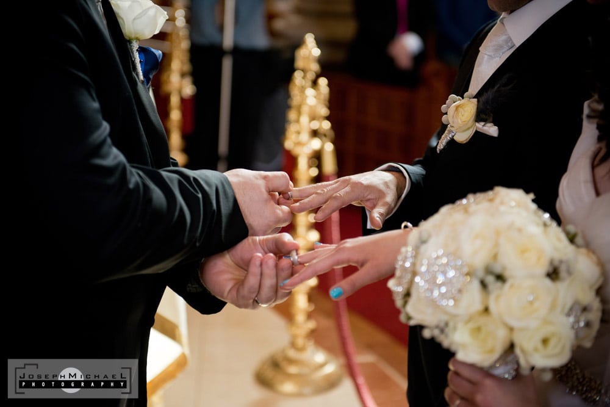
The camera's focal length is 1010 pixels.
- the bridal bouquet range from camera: 4 feet
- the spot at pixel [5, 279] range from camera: 4 feet
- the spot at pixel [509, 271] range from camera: 4 feet
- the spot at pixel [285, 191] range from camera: 5 feet
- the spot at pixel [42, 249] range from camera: 4 feet
